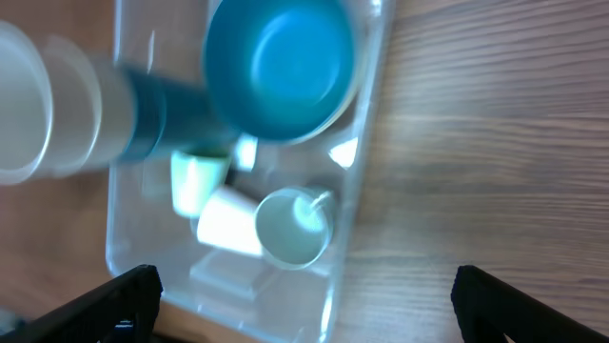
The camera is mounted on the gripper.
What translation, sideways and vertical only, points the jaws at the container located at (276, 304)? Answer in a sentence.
Move 3.9 cm left and 29.2 cm down to align with the container located at (276, 304).
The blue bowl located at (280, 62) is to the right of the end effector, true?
No
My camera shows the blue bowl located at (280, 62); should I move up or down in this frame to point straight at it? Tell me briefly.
Direction: up.
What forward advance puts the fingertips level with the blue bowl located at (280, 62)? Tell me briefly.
31.4 cm ahead.
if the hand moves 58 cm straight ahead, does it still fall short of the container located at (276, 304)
No
